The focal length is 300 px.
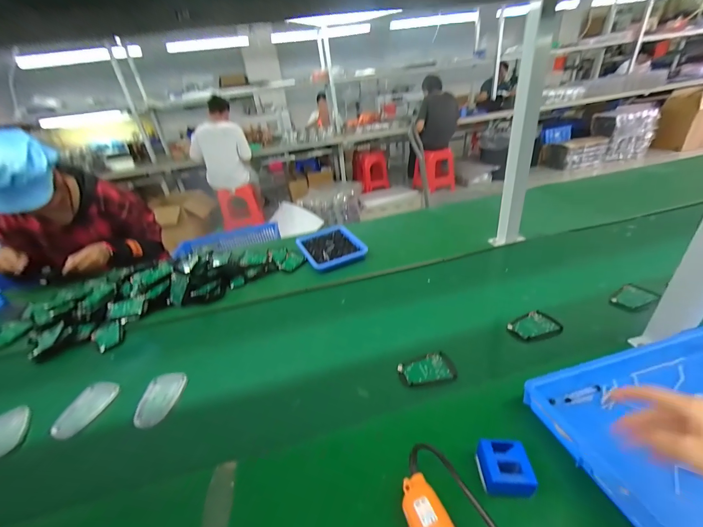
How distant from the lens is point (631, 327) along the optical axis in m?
0.566

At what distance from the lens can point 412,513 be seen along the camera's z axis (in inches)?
12.73

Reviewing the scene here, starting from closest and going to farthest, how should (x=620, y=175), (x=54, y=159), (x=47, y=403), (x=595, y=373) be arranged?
(x=595, y=373) < (x=47, y=403) < (x=620, y=175) < (x=54, y=159)

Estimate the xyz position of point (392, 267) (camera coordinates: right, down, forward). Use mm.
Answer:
(131, 12, 941)

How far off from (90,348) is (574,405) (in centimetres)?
101.7

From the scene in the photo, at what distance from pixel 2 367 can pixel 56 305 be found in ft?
0.557

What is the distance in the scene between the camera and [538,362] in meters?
0.548

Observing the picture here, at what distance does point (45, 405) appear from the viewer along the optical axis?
2.491 ft

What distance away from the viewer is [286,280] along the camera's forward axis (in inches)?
34.24

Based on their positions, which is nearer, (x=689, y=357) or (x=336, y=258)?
(x=689, y=357)

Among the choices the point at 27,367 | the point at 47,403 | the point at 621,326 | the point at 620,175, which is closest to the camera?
the point at 621,326

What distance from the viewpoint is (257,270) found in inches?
34.82

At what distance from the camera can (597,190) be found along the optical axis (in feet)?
3.088

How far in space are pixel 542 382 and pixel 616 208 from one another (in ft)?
2.670

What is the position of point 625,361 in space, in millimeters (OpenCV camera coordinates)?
(433, 156, 470)

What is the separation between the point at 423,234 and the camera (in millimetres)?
980

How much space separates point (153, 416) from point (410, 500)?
461mm

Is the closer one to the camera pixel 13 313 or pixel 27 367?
pixel 27 367

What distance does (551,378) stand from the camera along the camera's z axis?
434 mm

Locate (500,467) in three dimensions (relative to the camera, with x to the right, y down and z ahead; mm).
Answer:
(178, 243, 355)

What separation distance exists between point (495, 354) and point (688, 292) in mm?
295

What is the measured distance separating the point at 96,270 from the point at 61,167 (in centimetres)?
40.1
